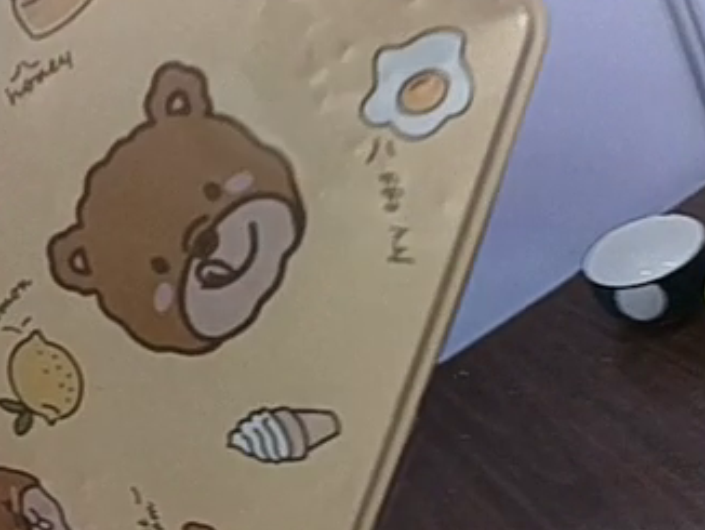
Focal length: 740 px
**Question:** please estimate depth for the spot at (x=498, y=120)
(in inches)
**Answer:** 5.7 in.

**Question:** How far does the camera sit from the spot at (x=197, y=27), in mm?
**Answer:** 136 mm.

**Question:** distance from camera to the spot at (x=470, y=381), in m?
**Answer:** 0.672 m.

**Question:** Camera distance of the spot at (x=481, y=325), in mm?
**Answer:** 783 mm.

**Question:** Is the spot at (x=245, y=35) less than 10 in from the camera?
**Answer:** Yes.

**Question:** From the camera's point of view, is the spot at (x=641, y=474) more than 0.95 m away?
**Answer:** No.

